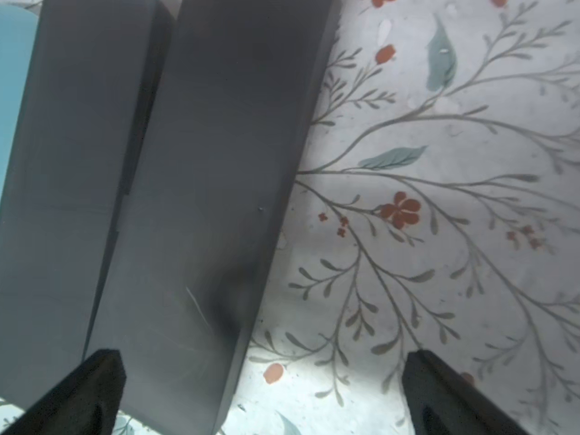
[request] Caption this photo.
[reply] Dark blocks on a floral surface
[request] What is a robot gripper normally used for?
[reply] It is used to grasp and hold objects.
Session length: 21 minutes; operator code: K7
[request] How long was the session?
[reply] 21 minutes
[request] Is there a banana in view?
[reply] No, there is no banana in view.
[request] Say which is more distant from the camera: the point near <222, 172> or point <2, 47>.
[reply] point <2, 47>
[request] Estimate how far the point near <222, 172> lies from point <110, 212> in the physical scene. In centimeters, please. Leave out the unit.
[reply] 5.7
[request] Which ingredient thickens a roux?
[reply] Flour
